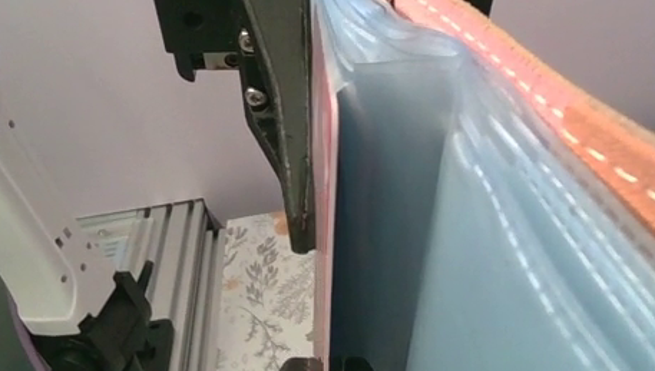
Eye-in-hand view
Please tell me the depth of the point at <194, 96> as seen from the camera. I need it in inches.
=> 28.6 inches
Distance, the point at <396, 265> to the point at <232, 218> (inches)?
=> 30.2 inches
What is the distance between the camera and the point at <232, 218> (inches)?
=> 33.1 inches
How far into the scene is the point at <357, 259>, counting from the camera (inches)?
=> 3.6 inches
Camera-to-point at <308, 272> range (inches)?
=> 26.9 inches
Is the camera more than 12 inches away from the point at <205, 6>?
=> no
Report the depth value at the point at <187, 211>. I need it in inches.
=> 31.8 inches
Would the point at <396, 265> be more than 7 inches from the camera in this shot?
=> no
